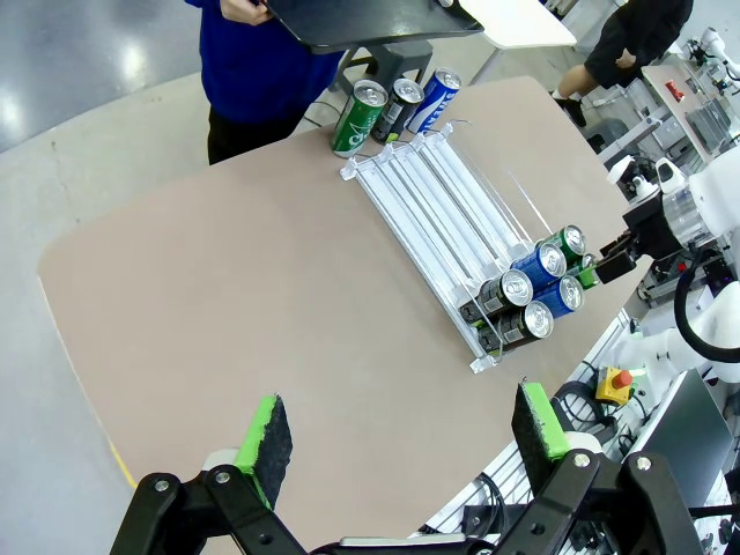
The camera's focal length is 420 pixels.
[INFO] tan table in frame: yes
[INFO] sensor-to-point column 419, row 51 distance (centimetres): 159.4
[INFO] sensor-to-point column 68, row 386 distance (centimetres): 109.0
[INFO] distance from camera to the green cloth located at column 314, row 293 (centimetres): not in the image
